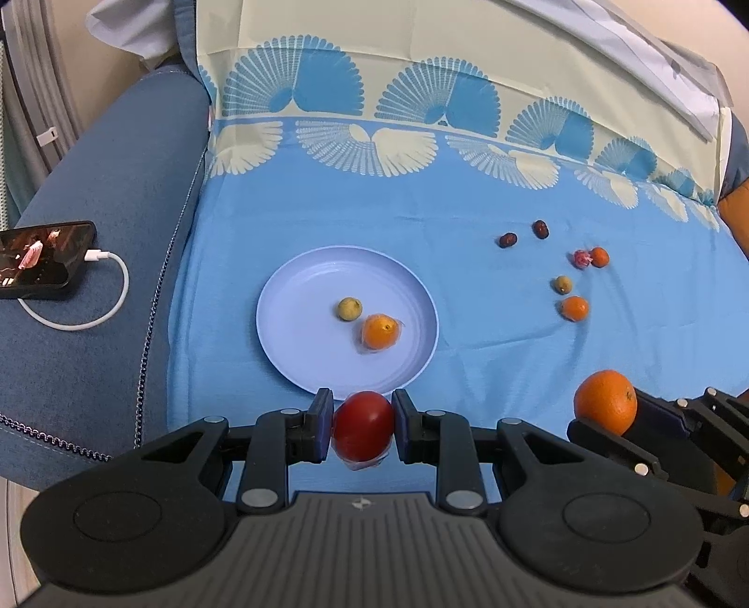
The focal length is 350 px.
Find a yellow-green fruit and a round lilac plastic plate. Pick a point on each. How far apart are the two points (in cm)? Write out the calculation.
Yellow-green fruit: at (349, 307), depth: about 38.2 cm
Round lilac plastic plate: at (316, 349), depth: about 36.8 cm
Difference across the image: about 5.8 cm
Depth difference = 38.2 - 36.8 = 1.4 cm
Distance = sqrt(difference across the image^2 + depth difference^2) = sqrt(5.8^2 + 1.4^2) = 6.0 cm
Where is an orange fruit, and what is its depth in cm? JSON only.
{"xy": [604, 397], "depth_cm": 13.9}
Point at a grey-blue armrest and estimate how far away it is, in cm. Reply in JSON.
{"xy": [82, 397], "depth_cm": 19.2}
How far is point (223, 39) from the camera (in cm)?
43.8
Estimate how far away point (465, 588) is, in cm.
3.7
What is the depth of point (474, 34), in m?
0.492
